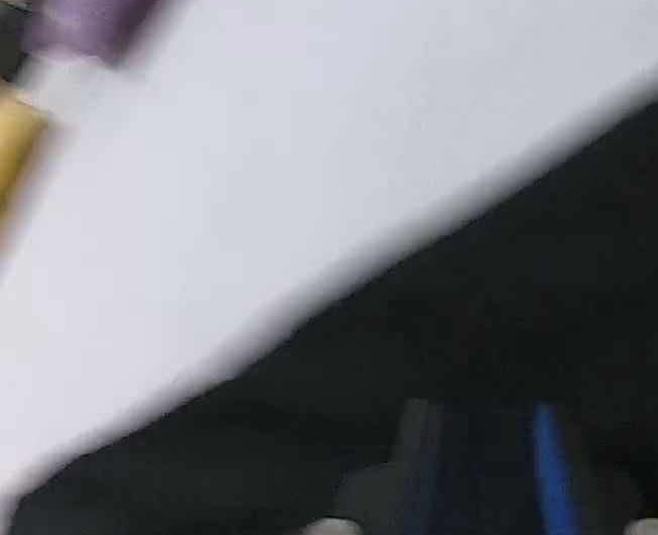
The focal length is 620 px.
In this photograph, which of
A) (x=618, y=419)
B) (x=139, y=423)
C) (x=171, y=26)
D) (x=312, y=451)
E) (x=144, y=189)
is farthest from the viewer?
(x=171, y=26)

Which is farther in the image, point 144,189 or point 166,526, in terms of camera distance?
point 144,189

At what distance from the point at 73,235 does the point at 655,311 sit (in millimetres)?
493

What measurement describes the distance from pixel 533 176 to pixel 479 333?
0.193 feet

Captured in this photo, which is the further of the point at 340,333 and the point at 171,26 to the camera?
the point at 171,26

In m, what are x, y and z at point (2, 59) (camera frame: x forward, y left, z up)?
(2.280, 1.425, 0.828)

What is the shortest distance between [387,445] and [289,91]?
8.94 inches

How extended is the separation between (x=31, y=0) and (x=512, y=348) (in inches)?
89.75

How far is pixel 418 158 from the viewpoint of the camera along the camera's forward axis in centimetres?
25.2

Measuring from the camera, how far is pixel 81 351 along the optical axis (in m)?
0.412

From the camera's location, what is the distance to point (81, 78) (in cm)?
83.7

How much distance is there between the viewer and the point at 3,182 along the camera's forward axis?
2.553 feet

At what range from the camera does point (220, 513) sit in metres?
0.226

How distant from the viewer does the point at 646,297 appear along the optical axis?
0.533 ft

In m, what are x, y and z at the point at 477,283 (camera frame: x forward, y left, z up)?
(0.202, -0.049, -0.005)

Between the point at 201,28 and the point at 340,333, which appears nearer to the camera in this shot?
the point at 340,333

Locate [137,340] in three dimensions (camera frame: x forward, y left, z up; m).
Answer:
(0.356, 0.114, -0.042)

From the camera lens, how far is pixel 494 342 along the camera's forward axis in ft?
0.619

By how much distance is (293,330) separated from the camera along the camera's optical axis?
25.6cm

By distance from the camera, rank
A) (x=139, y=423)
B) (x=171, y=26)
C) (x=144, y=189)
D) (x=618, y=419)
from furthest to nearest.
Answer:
1. (x=171, y=26)
2. (x=144, y=189)
3. (x=139, y=423)
4. (x=618, y=419)

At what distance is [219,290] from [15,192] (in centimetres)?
62.5

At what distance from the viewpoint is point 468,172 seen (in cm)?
22.8

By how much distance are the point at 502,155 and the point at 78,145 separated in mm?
566
